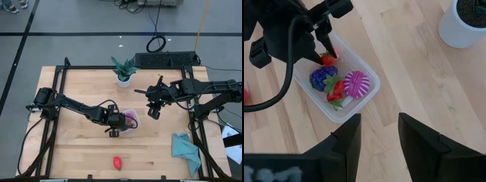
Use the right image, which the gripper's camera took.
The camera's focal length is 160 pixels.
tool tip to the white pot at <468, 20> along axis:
232 millimetres
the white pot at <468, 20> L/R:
right
